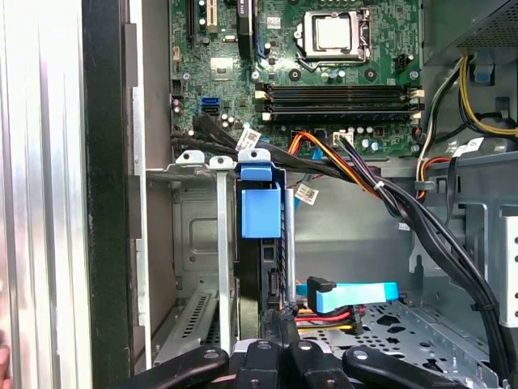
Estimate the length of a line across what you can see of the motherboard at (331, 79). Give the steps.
True size ≈ 24.2 cm
Edges: (171, 79), (419, 79)
Apparent size = 419 − 171 = 248 px
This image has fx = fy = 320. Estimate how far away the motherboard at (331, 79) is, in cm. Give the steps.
Depth = focal length × true size ÷ apparent size = 320 × 24.2 ÷ 248 = 31.2 cm
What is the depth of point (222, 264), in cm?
17.5
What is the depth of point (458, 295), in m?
0.27
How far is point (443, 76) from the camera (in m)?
0.33
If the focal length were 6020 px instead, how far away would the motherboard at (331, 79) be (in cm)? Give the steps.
Depth = focal length × true size ÷ apparent size = 6020 × 24.2 ÷ 248 = 587.4 cm
